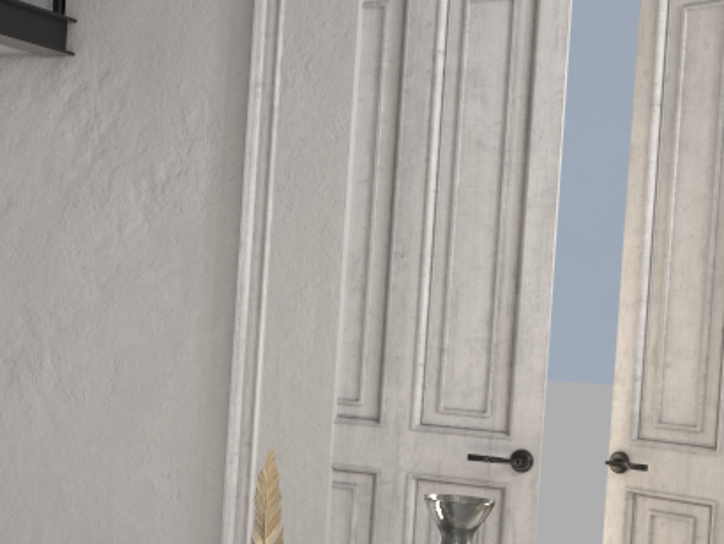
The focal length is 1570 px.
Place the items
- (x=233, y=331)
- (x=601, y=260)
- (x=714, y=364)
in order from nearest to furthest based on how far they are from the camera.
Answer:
(x=714, y=364)
(x=233, y=331)
(x=601, y=260)

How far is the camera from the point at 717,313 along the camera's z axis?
5525 millimetres

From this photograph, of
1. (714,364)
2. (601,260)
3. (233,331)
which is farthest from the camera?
(601,260)

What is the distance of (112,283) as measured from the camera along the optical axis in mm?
6240

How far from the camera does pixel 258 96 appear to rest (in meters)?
5.98

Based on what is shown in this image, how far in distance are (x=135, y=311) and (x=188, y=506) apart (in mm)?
803

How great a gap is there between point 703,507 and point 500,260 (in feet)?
3.58

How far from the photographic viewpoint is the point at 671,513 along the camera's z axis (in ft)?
18.4

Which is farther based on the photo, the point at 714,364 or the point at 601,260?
the point at 601,260

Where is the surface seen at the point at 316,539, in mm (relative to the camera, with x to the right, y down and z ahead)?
(-166, 993, 5800)

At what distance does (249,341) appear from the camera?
5.96 m

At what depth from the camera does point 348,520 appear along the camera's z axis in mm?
5795

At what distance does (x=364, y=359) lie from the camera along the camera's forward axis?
5.79 meters

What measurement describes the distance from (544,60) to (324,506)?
178 cm

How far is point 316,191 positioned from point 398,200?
32 cm

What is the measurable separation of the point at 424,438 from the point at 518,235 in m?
0.79

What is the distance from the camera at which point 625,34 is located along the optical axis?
45.9 m

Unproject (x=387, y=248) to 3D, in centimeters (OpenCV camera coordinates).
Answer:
(9, -9, 578)

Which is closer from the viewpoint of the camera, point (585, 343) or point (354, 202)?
point (354, 202)

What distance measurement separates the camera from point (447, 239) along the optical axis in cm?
569

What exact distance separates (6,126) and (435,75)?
1918mm

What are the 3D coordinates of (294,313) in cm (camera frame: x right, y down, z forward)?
(-26, 16, 589)
